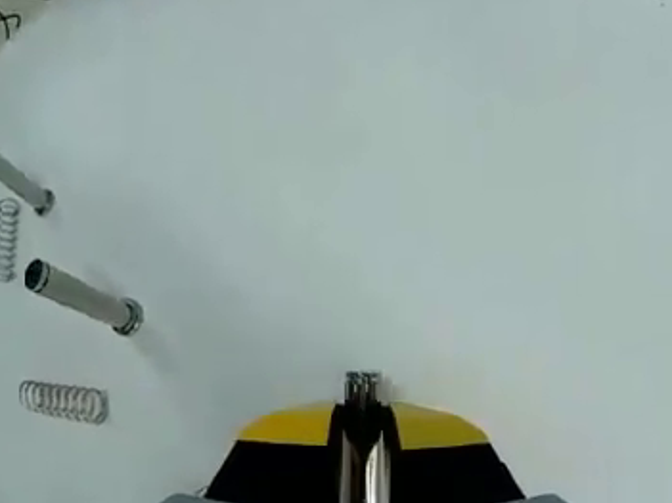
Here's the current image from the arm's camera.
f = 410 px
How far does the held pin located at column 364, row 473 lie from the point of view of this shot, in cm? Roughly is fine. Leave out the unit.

11

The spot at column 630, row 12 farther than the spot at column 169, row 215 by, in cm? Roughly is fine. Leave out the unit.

4

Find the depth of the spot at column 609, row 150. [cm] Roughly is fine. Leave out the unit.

17

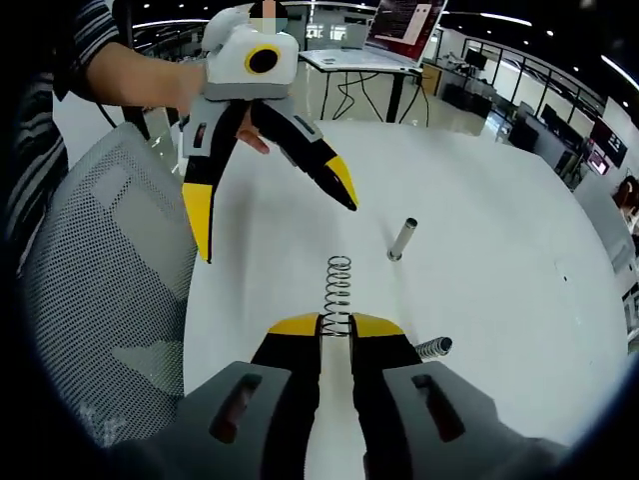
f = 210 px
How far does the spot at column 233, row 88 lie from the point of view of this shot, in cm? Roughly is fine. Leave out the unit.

12

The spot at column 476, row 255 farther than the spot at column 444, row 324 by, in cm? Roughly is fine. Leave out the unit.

7

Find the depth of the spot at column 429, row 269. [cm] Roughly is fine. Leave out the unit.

23

